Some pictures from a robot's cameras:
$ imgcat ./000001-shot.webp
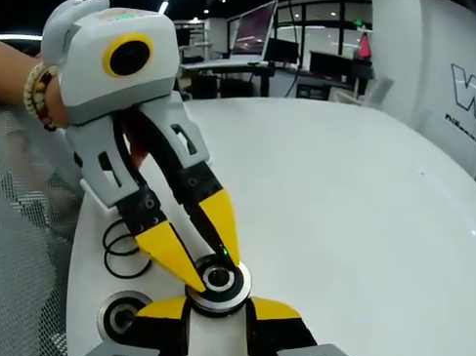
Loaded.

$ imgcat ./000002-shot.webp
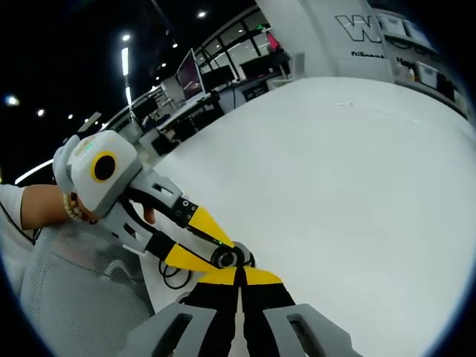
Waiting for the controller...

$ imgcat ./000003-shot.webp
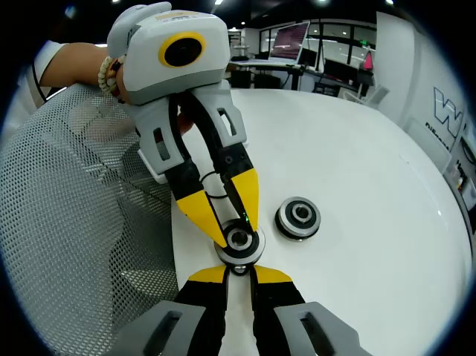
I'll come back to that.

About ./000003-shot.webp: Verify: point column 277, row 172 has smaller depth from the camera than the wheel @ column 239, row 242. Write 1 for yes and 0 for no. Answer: 0
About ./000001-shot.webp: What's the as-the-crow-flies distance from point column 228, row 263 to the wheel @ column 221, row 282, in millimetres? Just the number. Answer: 13
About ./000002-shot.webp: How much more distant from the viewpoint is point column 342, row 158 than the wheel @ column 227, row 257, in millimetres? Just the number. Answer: 50
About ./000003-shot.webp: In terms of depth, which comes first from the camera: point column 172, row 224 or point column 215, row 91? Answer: point column 215, row 91
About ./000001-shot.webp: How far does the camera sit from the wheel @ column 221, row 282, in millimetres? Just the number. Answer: 113
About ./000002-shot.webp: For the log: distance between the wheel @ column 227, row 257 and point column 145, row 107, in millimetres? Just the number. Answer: 3331
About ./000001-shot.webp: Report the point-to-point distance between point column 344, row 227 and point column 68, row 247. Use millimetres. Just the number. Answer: 278
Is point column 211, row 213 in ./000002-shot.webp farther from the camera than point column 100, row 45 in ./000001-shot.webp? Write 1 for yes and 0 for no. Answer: 1
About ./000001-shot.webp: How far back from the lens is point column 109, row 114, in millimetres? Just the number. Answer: 101
